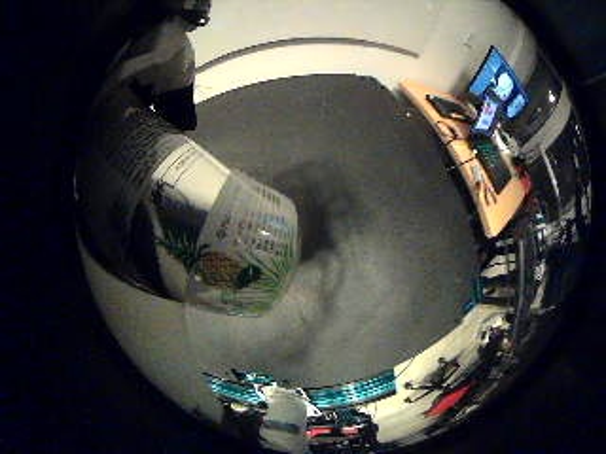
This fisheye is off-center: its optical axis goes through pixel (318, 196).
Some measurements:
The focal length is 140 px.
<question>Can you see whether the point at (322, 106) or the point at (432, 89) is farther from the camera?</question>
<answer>The point at (432, 89), by depth.</answer>
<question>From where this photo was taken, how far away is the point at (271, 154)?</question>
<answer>The camera is 31.3 centimeters from the point at (271, 154).</answer>
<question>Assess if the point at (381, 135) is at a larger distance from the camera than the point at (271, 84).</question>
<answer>No.</answer>
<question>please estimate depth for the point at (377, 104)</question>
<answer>About 41.4 centimeters.</answer>
